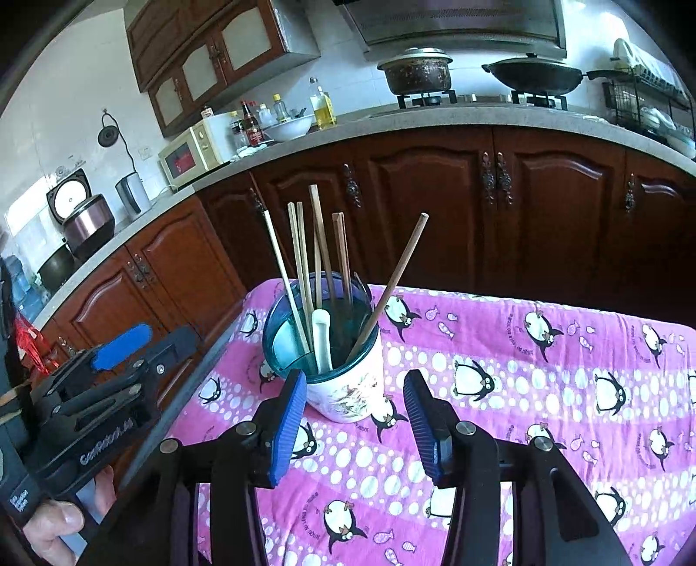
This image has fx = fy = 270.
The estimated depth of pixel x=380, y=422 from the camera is two hundred eighty-eight millimetres.
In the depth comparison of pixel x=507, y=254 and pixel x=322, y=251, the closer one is pixel x=322, y=251.
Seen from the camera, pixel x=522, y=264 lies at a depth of six hundred eighty millimetres.
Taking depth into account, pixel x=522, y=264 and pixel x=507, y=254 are fifty-nine millimetres apart.
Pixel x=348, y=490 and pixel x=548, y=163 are seven hundred sixty-eight millimetres apart.
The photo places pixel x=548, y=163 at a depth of four hundred fifty-five millimetres.
